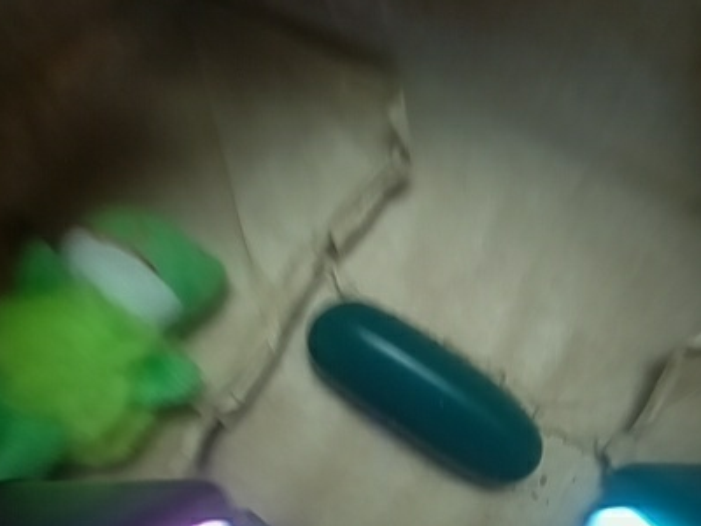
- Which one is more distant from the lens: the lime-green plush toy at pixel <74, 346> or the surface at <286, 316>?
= surface at <286, 316>
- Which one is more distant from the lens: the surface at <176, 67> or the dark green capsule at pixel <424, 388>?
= surface at <176, 67>
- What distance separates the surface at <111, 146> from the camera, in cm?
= 17.8
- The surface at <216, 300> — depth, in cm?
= 16.6
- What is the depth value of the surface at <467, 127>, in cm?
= 18.3
